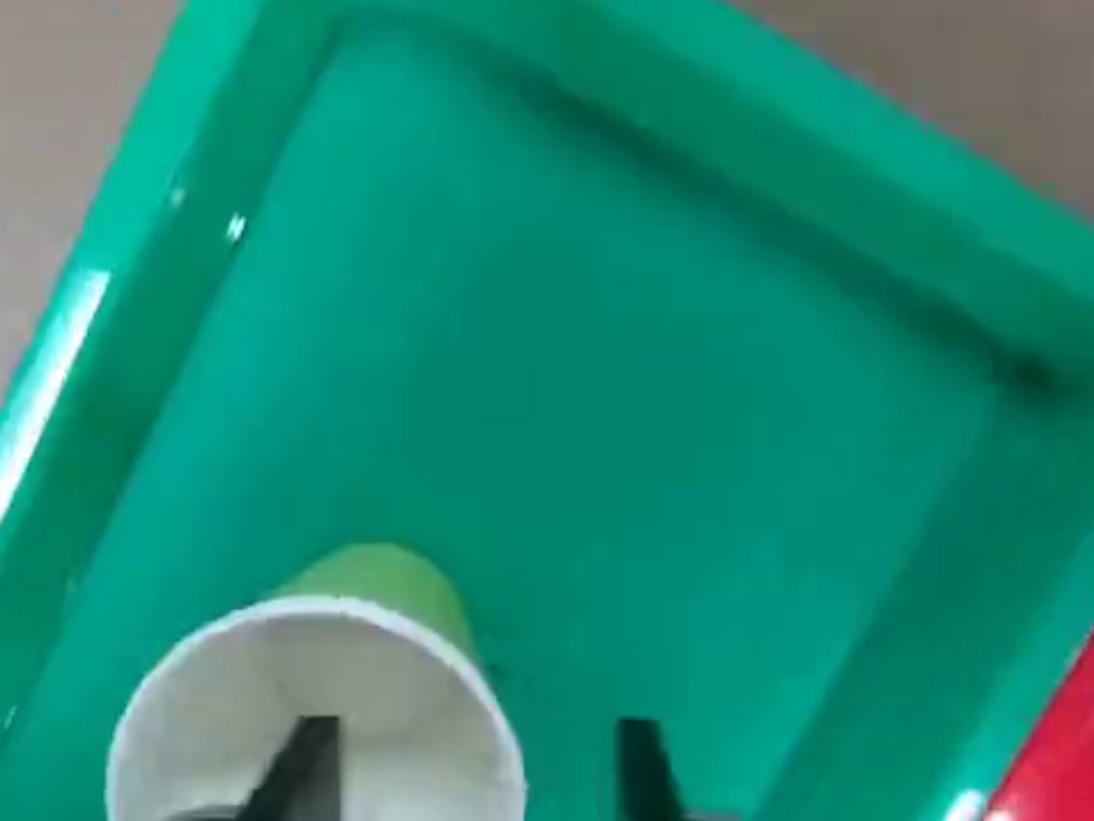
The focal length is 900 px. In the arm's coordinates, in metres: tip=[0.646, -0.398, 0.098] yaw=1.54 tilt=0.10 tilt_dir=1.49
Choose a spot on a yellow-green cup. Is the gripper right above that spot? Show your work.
Yellow-green cup: at (401, 700)
Spot straight below the gripper: (479, 746)
Error right in the image ≈ -0.017 m
Error up in the image ≈ -0.012 m, after correcting for the viewing angle (in raw pixels, the point is above the landing spot)
Image right, in the arm's axes = (cos(yaw), sin(yaw)) = (cos(1.54), sin(1.54)) = (0.031, 1.000)
Image up, in the arm's axes = (-sin(yaw), cos(yaw)) = (-1.000, 0.031)
Move = error right × image right + error up × image up = -0.017 × (0.031, 1.000) + (-0.012) × (-1.000, 0.031) = (0.011, -0.017) m
Goal = tip + move = (0.646, -0.398) + (0.011, -0.017) = (0.657, -0.415) m
Distance to move = √(0.011² + (-0.017)²) = 0.02025 m
Lined up (within 0.02 m)? 0.02025 ≥ 0.02, so no
